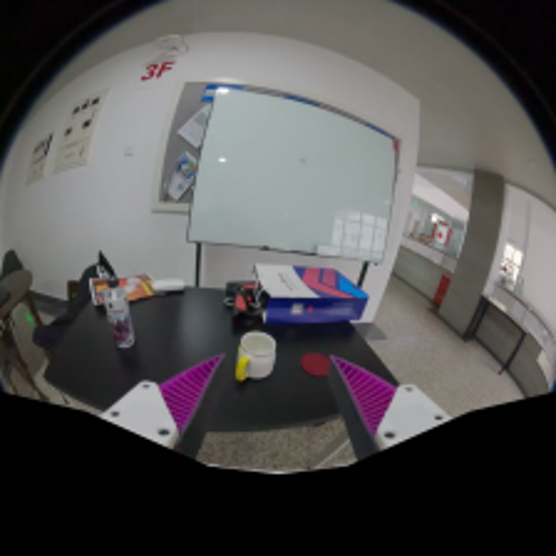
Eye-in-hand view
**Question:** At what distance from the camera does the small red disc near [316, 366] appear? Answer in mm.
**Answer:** 551 millimetres.

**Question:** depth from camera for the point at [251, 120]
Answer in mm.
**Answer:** 920 millimetres.

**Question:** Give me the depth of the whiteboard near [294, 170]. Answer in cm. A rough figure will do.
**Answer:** 105 centimetres.

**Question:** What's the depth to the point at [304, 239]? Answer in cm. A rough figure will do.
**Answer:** 118 centimetres.

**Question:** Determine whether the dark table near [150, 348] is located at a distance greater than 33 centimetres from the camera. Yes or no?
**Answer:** Yes.

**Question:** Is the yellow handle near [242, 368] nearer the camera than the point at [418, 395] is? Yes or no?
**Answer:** No.

